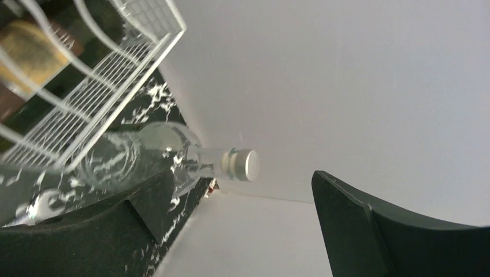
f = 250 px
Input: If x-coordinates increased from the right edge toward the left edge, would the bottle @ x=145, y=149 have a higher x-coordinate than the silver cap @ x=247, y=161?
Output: Yes.
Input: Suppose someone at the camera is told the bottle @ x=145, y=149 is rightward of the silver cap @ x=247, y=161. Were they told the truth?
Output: No.
